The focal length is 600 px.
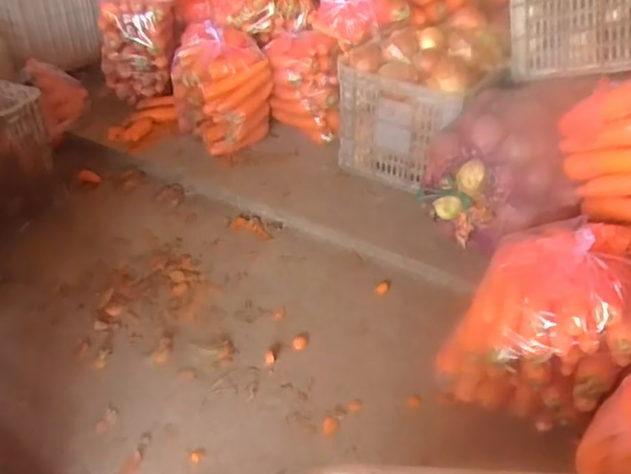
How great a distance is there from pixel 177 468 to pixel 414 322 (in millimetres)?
569

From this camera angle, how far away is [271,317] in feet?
4.241

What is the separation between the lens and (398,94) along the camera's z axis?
154.2 cm

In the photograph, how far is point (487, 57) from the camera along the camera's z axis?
1575 millimetres

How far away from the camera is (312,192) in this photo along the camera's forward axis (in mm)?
1684

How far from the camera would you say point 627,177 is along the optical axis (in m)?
1.022

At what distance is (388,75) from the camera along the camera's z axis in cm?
154.4

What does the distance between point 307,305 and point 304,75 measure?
2.611 ft

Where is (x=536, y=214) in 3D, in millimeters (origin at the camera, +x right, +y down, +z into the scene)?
(443, -45, 1201)

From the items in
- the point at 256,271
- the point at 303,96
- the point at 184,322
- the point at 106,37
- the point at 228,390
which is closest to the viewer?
the point at 228,390

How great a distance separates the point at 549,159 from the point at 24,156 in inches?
48.26

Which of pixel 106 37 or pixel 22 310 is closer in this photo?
pixel 22 310

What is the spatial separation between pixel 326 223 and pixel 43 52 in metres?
1.637

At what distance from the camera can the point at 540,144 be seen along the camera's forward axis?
47.49 inches

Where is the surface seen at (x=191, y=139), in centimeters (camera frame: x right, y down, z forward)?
(-39.1, -30.8, 189.1)

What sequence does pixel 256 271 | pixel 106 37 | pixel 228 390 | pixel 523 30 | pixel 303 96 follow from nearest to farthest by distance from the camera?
1. pixel 228 390
2. pixel 256 271
3. pixel 523 30
4. pixel 303 96
5. pixel 106 37

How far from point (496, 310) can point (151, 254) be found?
2.879ft

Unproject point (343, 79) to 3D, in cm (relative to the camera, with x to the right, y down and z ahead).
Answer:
(7.7, -42.5, 162.3)

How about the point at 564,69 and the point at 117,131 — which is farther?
the point at 117,131

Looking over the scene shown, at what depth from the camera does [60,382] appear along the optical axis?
3.811 feet

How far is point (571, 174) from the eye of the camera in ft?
3.890

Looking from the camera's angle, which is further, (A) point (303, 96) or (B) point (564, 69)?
(A) point (303, 96)

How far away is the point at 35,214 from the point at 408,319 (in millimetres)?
1101
